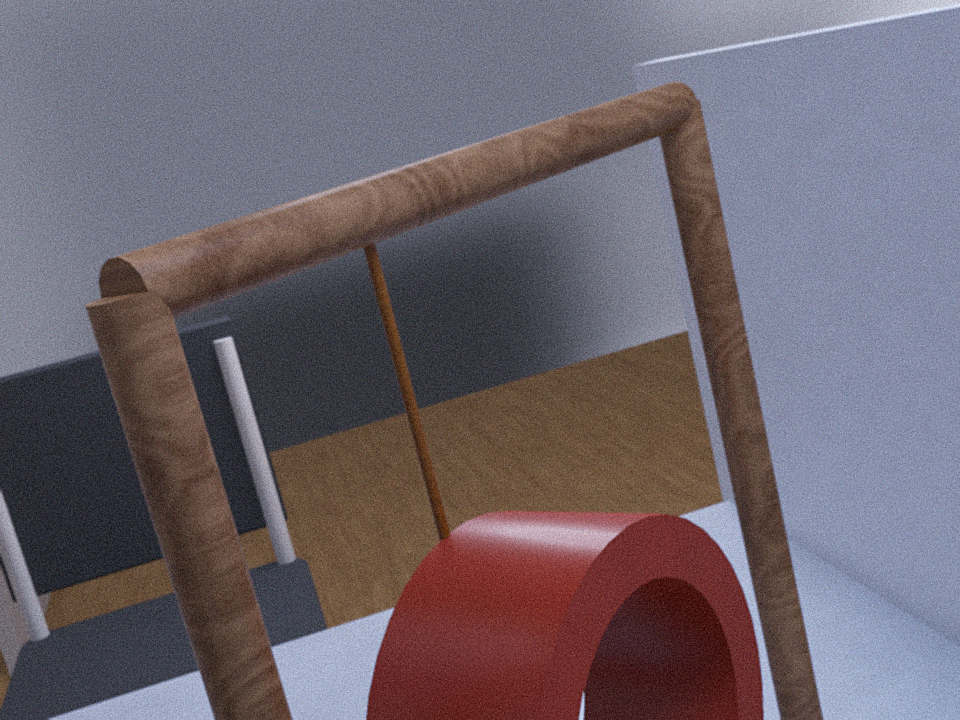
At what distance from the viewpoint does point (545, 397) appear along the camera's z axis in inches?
173.01

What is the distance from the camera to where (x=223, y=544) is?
0.26m

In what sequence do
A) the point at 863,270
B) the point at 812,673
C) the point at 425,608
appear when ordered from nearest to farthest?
the point at 425,608
the point at 812,673
the point at 863,270

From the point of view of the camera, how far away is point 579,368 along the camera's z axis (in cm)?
467.9

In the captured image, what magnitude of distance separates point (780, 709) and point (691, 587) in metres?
0.17

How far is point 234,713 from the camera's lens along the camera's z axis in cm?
26.0

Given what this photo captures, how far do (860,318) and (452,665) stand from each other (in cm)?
42.8

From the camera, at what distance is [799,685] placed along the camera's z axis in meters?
0.46

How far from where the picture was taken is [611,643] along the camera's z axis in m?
0.35

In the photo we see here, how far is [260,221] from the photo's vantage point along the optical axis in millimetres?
271

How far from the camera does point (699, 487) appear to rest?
3.19 m

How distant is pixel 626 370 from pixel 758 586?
13.312ft

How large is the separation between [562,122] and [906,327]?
311 millimetres

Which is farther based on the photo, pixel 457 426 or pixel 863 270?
pixel 457 426

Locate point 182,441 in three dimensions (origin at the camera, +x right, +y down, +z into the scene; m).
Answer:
(-0.058, 0.016, 0.249)

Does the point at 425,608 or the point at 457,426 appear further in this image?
the point at 457,426

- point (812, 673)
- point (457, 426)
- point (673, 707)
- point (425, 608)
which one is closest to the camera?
point (425, 608)

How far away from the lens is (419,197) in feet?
1.01

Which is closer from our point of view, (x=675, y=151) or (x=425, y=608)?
(x=425, y=608)

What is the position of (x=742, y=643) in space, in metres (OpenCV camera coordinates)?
(0.069, 0.075, 0.338)

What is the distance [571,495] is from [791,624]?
2924 millimetres

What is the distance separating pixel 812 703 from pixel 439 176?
256 mm

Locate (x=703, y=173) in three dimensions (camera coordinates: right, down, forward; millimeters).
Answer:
(73, -61, 417)
